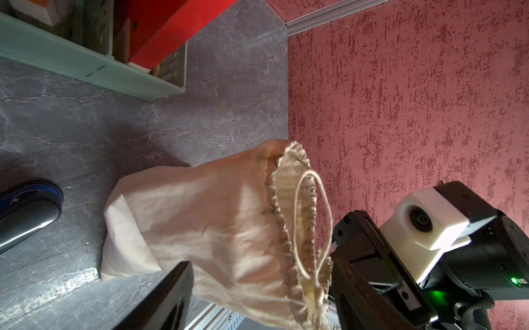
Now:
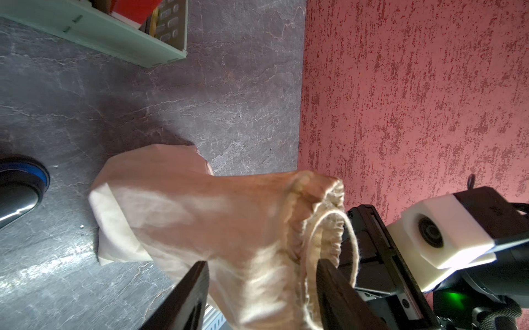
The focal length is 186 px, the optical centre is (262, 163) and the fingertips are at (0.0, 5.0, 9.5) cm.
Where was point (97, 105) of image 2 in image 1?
[107, 134]
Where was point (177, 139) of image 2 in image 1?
[175, 161]
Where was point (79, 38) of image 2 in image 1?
[97, 81]
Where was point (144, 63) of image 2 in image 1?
[148, 98]
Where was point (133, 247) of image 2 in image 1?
[139, 257]
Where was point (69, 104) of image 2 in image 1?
[84, 134]
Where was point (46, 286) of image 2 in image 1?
[50, 302]
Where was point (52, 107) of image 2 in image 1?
[70, 136]
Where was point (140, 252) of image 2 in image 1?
[145, 262]
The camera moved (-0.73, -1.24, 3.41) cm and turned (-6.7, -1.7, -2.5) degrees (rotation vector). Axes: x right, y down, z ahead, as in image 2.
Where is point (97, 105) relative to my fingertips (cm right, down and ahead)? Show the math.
Match in image 1: (107, 134)
Lens distortion: small
Without the rotation = (107, 134) rotated by (6.7, 1.7, 2.5) degrees = (114, 105)
Parallax in x = 114 - 97 = 17 px
Pixels from centre = 114 - 262 = -148 px
Depth = (focal length × move right - pixels from centre × move ahead) / parallax = (186 × (-0.73) - (-148) × 3.41) / 17 = (-135.78 - (-504.68)) / 17 = 368.9 / 17 = 21.7 cm
Right of the camera ≈ -19.3 cm
Down from the camera ≈ -6.4 cm
From the fingertips = (right, down, depth) - fingertips = (-19.3, -6.4, 21.7) - (0.0, 5.0, 9.5) = (-19.3, -11.4, 12.2) cm
Between the fingers? no
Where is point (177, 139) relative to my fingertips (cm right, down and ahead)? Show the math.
Match in image 1: (175, 161)
Lens distortion: small
Without the rotation = (175, 161) rotated by (6.7, 1.7, 2.5) degrees = (182, 136)
Parallax in x = 182 - 177 = 5 px, too small to triangulate
Depth by eye ≈ 30.1 cm
Right of the camera = (x - centre x) × depth / focal length = (177 - 262) × 30.1 / 186 = -13.8 cm
Down from the camera = (y - centre y) × depth / focal length = (139 - 163) × 30.1 / 186 = -3.9 cm
From the fingertips = (right, down, depth) - fingertips = (-13.8, -3.9, 30.1) - (0.0, 5.0, 9.5) = (-13.8, -8.9, 20.6) cm
Between the fingers? no
